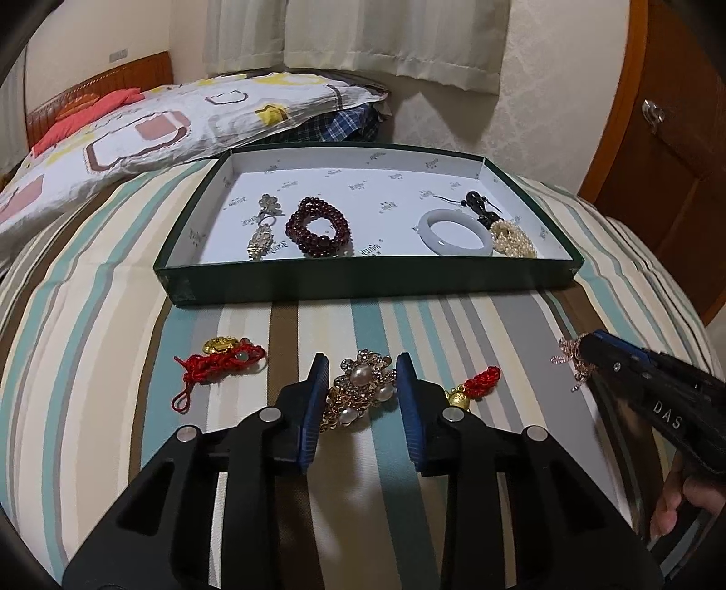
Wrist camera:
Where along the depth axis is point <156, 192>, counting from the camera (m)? about 0.264 meters
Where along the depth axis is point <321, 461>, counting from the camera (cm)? about 11.1 centimeters
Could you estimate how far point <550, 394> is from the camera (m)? about 0.143 meters
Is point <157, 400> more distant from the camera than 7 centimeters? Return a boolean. true
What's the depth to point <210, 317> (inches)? about 6.2 inches
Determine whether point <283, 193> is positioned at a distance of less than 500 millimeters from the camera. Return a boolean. true
